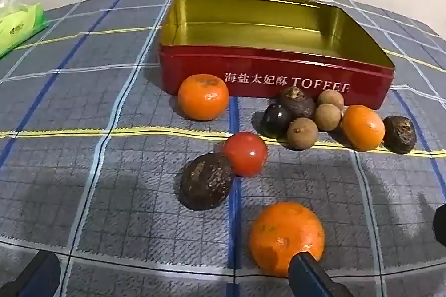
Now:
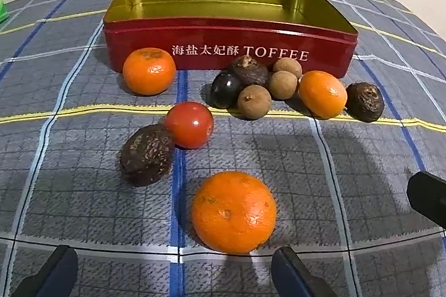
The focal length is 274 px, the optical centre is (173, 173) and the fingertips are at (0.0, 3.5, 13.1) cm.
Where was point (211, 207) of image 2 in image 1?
[271, 234]
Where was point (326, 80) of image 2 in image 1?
[367, 115]
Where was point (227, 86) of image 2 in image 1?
[278, 118]
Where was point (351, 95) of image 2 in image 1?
[387, 128]
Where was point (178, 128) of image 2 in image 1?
[235, 157]
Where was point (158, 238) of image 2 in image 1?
[217, 261]
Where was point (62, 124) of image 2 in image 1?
[117, 144]
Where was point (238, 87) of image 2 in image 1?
[288, 118]
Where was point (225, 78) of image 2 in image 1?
[276, 109]
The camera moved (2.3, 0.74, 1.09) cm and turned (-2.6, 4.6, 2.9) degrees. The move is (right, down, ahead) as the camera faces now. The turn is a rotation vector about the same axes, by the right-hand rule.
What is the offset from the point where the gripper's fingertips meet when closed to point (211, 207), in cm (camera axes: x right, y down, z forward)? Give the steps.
Match in image 1: (271, 234)
Lens distortion: too large to triangulate
Depth by eye: about 12.5 cm
Right of the camera = (x - centre x) * depth / focal length = (211 - 173) * 12.5 / 274 = 1.7 cm
Down from the camera = (y - centre y) * depth / focal length = (207 - 173) * 12.5 / 274 = 1.6 cm
From the fingertips = (right, down, depth) - fingertips = (1.7, 1.6, 12.5) - (0.0, 3.5, 13.1) = (1.7, -1.9, -0.6) cm
Would closing now pinch that exact spot? no
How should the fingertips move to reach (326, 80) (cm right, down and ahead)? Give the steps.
Match in image 1: (367, 115)
Lens distortion: noticeable, but triangulation still works here
Corrected for the turn = (367, 115) rotated by (2.6, -4.6, -2.9) degrees = (334, 96)
Disparity in y = 96 - 80 = 16 px
Pixels from centre = 96 - 173 = -77 px
Depth = (focal length * move down - pixels from centre * move ahead) / disparity = (274 * 0.74 - (-77) * 1.09) / 16 = (202.76 - (-83.93)) / 16 = 286.69 / 16 = 17.9 cm
Right of the camera: about 11.8 cm
Down from the camera: about -7.2 cm
From the fingertips = (right, down, depth) - fingertips = (11.8, -7.2, 17.9) - (0.0, 3.5, 13.1) = (11.8, -10.7, 4.8) cm
Would closing now pinch that exact spot? no
